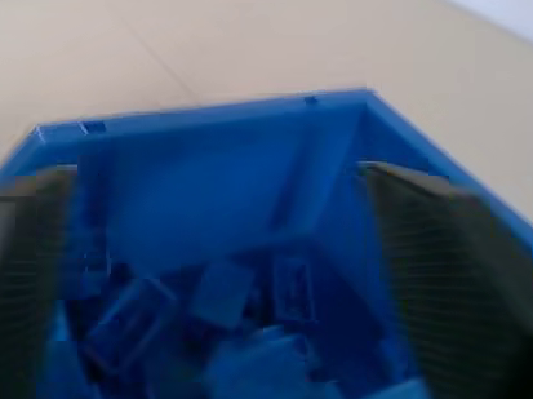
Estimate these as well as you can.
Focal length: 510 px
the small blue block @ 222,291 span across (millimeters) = 20
